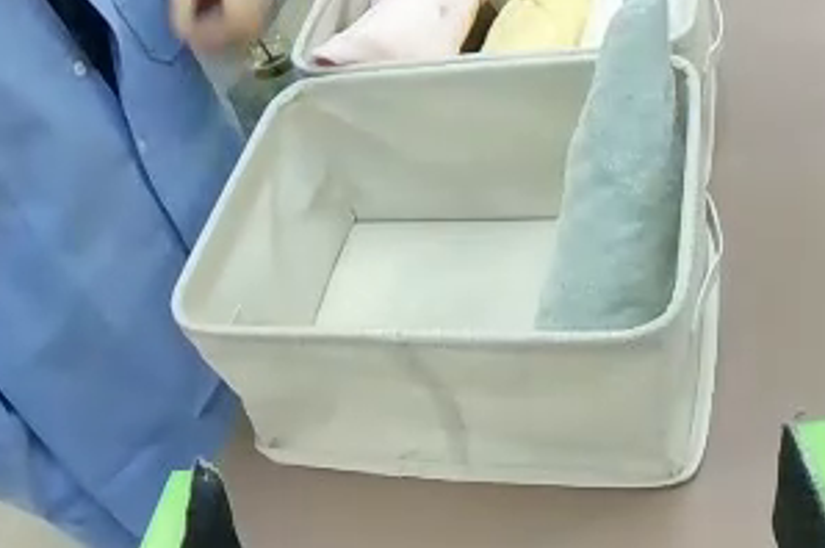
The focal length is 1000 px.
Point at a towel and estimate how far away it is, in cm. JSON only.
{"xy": [613, 267], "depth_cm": 53.7}
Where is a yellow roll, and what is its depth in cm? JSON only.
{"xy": [546, 6], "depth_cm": 76.9}
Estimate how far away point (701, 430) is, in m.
0.541
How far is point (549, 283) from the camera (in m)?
0.567
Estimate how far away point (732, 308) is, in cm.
61.1
